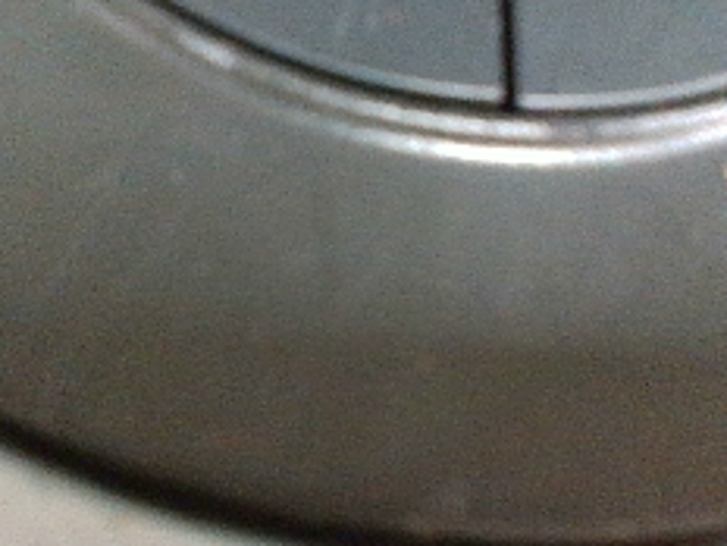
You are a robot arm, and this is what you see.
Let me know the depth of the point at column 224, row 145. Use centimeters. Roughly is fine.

6 cm

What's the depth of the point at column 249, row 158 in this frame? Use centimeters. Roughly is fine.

6 cm

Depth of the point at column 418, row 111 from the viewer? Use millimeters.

63 mm

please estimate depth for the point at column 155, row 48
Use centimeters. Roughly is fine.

6 cm

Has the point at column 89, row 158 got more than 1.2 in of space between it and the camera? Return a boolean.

true

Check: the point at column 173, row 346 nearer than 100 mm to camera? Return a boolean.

true

